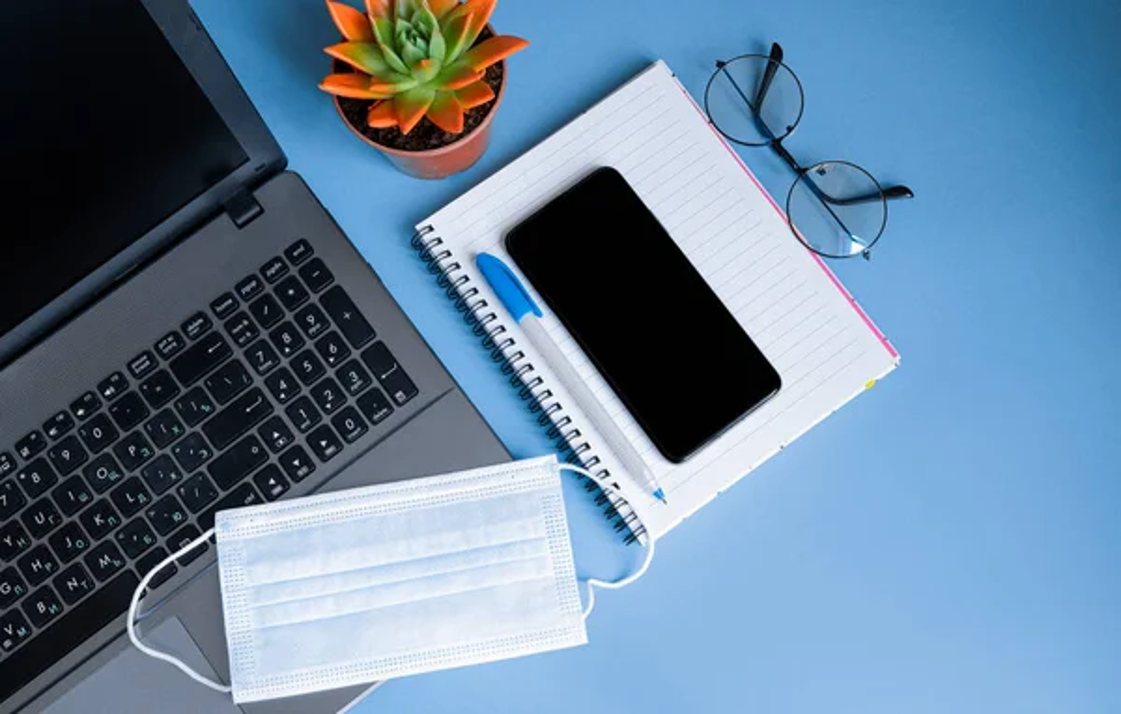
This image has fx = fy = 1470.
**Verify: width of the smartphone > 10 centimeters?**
No.

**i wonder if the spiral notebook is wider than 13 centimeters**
Yes.

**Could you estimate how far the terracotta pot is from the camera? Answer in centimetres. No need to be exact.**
From the lens, the terracotta pot is about 72 centimeters away.

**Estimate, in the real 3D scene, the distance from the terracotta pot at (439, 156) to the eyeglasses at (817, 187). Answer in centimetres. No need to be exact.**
From the terracotta pot at (439, 156) to the eyeglasses at (817, 187) it is 20 centimeters.

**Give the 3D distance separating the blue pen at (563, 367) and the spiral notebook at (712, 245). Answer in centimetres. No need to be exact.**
From the blue pen at (563, 367) to the spiral notebook at (712, 245) it is 10 centimeters.

